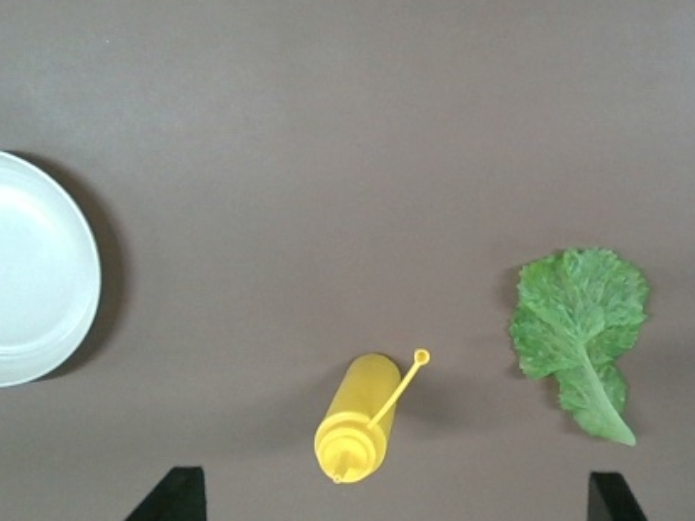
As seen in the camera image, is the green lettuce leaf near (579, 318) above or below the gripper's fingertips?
In the camera image, the green lettuce leaf near (579, 318) is above the gripper's fingertips.
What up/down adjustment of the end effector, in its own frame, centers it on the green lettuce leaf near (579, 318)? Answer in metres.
The up/down move of the end effector in its own frame that lines it up with the green lettuce leaf near (579, 318) is 0.041 metres down.
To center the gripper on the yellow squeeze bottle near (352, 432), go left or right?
Left!
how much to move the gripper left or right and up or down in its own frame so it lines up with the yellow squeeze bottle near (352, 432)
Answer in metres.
The in-plane displacement from the gripper axis to the yellow squeeze bottle near (352, 432) amounts to 0.047 metres to the left and 0.087 metres down.
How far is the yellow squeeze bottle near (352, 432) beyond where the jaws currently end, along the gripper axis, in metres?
The yellow squeeze bottle near (352, 432) is 0.248 metres ahead.
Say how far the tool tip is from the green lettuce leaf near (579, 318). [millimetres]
Distance is 395 millimetres.
